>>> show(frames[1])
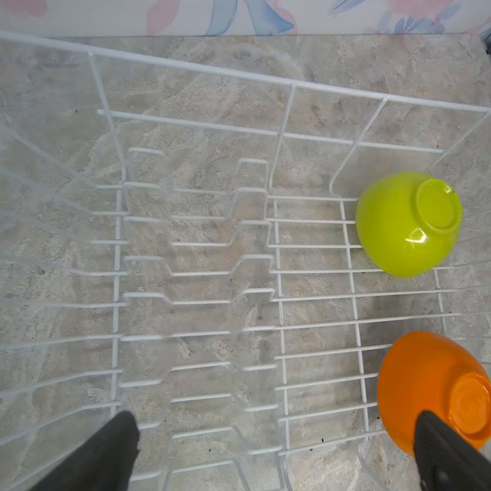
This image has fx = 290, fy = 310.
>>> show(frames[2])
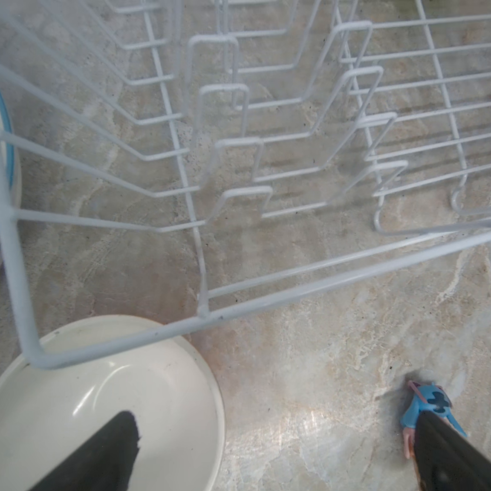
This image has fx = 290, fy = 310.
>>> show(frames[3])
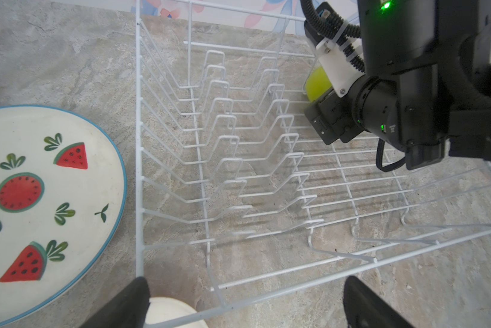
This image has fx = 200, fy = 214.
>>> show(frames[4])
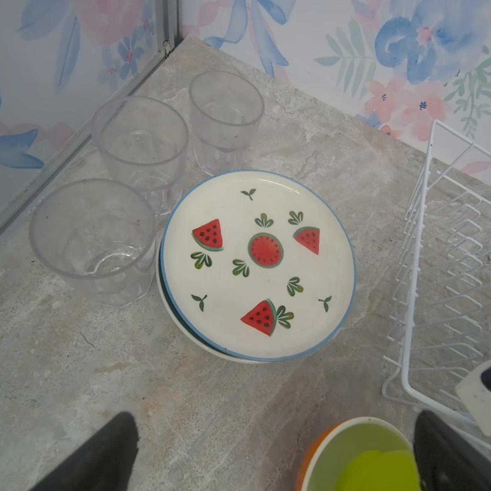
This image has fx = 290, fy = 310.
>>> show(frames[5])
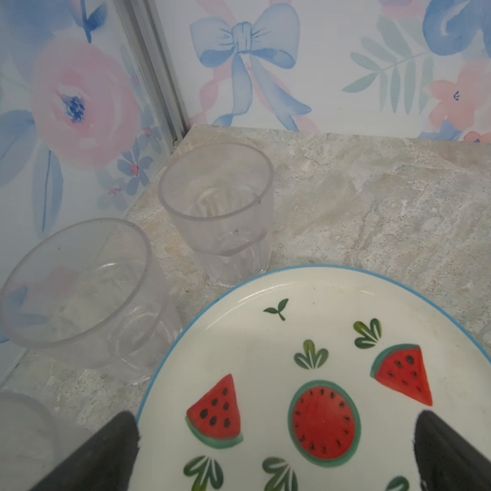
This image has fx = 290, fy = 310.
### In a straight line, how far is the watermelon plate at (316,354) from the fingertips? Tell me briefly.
94 mm in a straight line.

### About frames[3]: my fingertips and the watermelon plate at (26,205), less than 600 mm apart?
yep

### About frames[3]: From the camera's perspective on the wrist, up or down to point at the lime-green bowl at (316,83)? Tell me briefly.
Move up in the image.

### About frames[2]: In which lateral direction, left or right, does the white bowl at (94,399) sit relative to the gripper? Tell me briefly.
It's left for the white bowl at (94,399).

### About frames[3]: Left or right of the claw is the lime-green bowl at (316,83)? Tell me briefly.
Right, no doubt.

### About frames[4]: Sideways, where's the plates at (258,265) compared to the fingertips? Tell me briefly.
Roughly 16 mm to the left.

